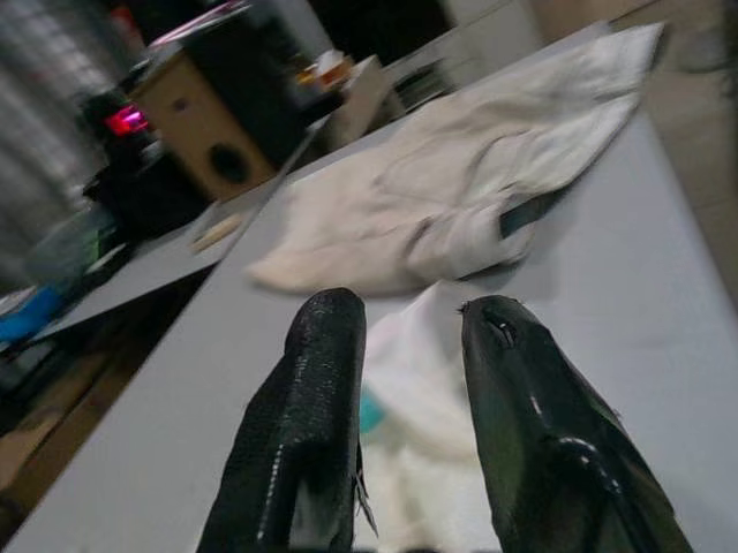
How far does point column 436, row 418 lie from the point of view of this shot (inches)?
About 9.8 in from the camera.
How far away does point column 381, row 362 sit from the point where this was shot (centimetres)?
I'd say 29.2 cm.
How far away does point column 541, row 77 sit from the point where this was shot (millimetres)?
Roughly 576 mm from the viewpoint.
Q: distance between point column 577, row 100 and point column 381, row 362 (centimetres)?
Roughly 42.4 cm in a straight line.
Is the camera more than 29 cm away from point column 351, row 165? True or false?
true
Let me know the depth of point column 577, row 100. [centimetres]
About 53.4 cm.
